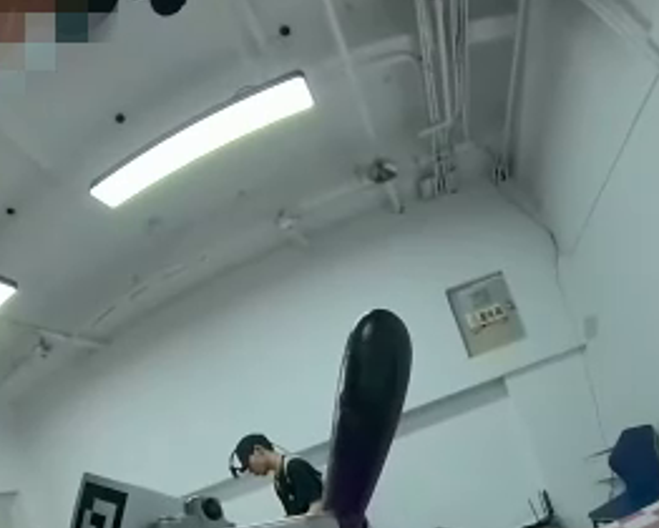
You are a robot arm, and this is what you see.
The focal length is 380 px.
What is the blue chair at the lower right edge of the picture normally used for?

Sitting on.

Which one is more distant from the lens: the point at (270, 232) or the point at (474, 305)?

point at (270, 232)

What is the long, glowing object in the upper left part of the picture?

It is a ceiling light.

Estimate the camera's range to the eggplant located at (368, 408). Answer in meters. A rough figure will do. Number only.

0.2

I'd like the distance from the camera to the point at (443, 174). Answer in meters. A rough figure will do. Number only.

3.0

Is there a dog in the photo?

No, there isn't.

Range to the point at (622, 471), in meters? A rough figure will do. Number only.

1.6

